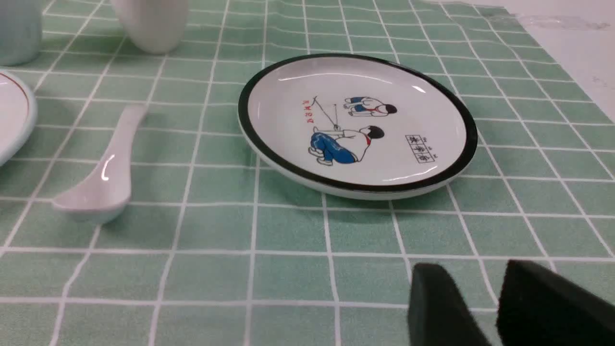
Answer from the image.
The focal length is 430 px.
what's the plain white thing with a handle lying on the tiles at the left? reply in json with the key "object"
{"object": "spoon"}
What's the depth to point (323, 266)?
27.0 centimeters.
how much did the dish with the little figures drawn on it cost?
can't tell from a photo
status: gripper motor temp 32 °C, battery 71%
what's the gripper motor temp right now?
32 °C
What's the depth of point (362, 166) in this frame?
33.6 centimeters.
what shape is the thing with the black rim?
it's round.
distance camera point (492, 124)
41.1 centimeters.
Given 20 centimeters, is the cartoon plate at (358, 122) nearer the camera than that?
No.
